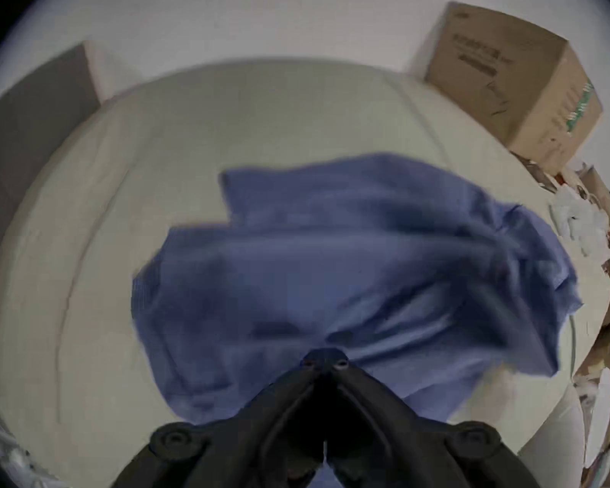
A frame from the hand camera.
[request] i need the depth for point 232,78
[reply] Roughly 44.2 cm.
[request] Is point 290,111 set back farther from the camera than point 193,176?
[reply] Yes.
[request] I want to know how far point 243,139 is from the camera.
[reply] Roughly 25.8 cm.
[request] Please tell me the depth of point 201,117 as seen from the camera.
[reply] Roughly 30.1 cm.
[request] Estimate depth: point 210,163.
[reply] Roughly 22.8 cm.
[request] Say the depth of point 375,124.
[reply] Roughly 31.3 cm.
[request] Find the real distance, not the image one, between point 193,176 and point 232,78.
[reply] Roughly 42.2 cm.
